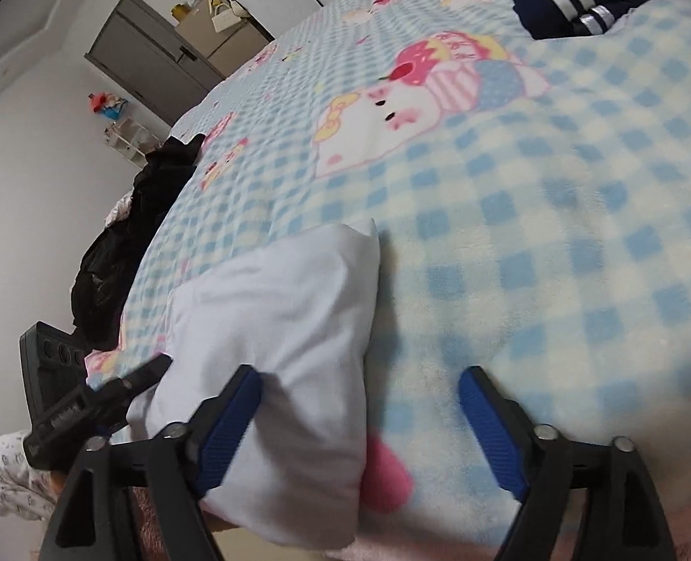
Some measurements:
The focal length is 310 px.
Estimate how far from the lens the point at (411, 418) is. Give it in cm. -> 10.4 cm
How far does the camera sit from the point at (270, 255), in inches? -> 5.2 in
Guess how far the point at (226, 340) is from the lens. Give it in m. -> 0.121 m
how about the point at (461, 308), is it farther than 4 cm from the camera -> yes
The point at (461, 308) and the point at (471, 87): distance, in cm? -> 16.1 cm
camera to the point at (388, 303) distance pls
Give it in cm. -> 12.8 cm
